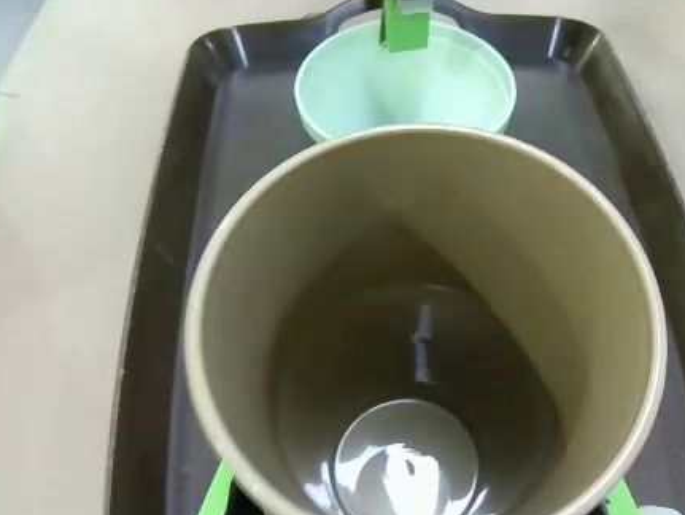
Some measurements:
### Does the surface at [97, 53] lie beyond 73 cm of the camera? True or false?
False.

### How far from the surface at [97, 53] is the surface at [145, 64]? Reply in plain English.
Close to 5.5 cm.

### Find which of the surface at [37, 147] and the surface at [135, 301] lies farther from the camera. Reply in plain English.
The surface at [37, 147] sits farther back.

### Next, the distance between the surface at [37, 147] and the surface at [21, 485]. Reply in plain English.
Estimated: 23.3 cm.

